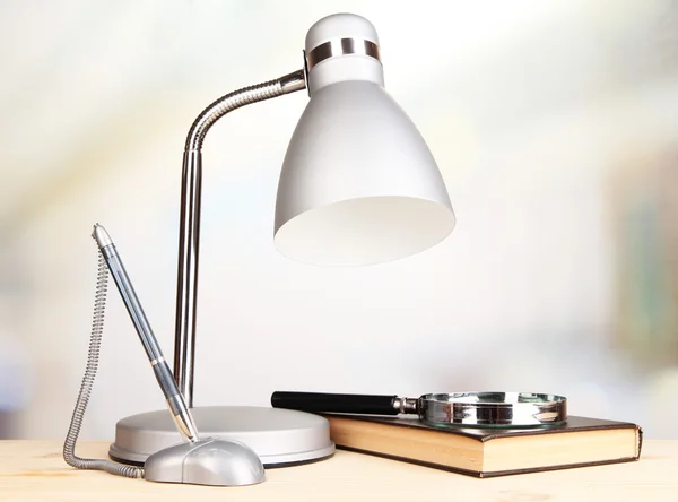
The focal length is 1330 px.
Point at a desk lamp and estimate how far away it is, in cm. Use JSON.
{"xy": [316, 221], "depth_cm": 85.8}
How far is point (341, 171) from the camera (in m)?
0.754
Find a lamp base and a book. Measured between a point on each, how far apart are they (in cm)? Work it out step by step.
Lamp base: at (231, 424), depth: about 81.2 cm
Book: at (489, 443), depth: about 76.1 cm
Offset across the image: about 15.2 cm
Depth offset = 81.2 - 76.1 = 5.1 cm
Distance = sqrt(offset across the image^2 + depth offset^2) = sqrt(15.2^2 + 5.1^2) = 16.0 cm
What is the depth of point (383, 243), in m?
0.869
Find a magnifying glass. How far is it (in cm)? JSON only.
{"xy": [439, 407], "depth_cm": 83.2}
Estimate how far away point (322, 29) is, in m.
0.810
